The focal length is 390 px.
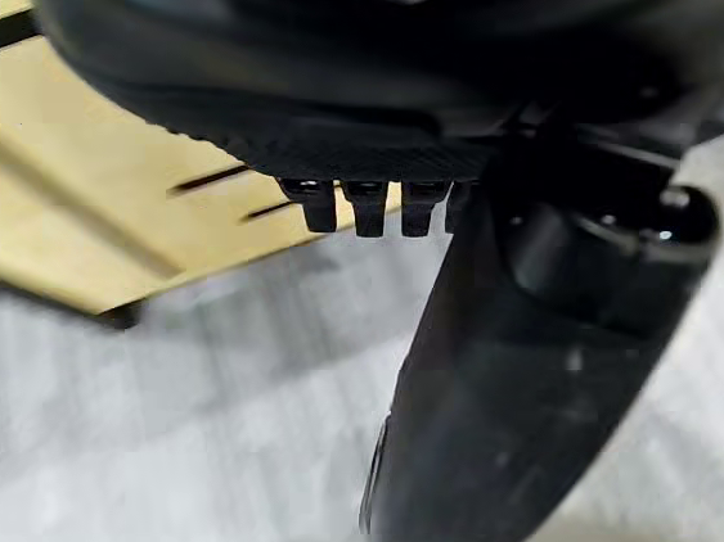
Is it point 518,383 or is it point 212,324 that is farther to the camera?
point 212,324

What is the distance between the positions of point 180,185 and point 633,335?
0.440 m

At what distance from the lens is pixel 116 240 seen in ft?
1.548

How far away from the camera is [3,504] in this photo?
0.613 metres

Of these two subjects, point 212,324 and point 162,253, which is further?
point 212,324

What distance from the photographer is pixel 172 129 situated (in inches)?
2.74

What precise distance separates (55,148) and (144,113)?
0.346 meters

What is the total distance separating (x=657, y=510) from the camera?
50.6 centimetres

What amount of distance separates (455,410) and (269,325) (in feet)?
2.048

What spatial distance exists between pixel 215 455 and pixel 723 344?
2.635 ft

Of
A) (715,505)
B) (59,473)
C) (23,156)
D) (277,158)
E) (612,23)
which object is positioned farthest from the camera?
(59,473)

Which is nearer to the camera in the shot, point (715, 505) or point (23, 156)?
point (23, 156)

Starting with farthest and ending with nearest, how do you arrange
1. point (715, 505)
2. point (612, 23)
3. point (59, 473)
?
1. point (59, 473)
2. point (715, 505)
3. point (612, 23)

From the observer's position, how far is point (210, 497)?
1.922 feet

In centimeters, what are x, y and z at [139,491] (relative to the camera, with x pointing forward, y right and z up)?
(60.0, -33.0, -32.9)

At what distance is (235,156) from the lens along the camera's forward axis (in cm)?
7.3

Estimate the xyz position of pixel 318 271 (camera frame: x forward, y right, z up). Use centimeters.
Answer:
(68.1, -7.4, -0.1)

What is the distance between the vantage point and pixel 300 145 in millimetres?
65

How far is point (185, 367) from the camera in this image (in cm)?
65.3

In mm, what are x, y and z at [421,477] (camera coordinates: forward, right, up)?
(75, 12, -40)

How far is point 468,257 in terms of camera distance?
58 millimetres

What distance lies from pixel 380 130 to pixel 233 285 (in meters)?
0.673

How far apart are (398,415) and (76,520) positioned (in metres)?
0.752
